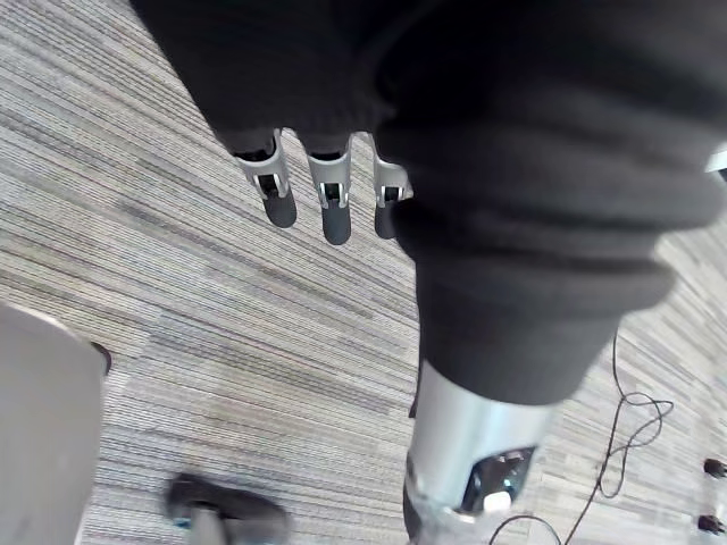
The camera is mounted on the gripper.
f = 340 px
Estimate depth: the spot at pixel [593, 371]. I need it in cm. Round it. I'd estimate 100 centimetres.
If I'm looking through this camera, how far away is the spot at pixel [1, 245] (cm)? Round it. Maybe 41 centimetres.
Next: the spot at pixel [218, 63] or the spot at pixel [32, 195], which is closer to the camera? The spot at pixel [218, 63], it seems.
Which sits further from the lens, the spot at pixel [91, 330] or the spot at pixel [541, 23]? The spot at pixel [91, 330], by depth.
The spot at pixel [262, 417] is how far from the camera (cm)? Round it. Its depth is about 56 centimetres.
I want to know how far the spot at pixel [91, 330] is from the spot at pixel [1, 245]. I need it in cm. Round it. 14 centimetres
